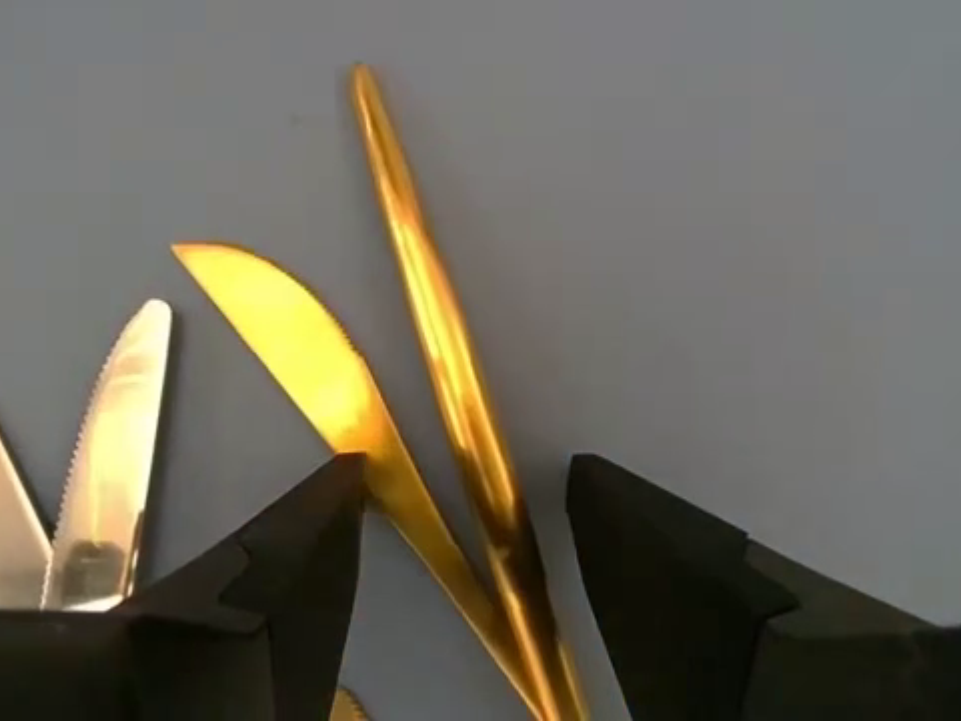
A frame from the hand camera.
Align with the knife blade @ 283,347: left or right?
=> The lateral correction needed for the knife blade @ 283,347 is to the left.
Does the direction the gripper faces take it within 5 cm of the slim handle @ 439,341? Answer yes or no.
=> Yes.
From what the wrist cam shows, up or down to be dead-on the knife blade @ 283,347?
=> To be aimed dead at the knife blade @ 283,347, I should move in my camera view up.
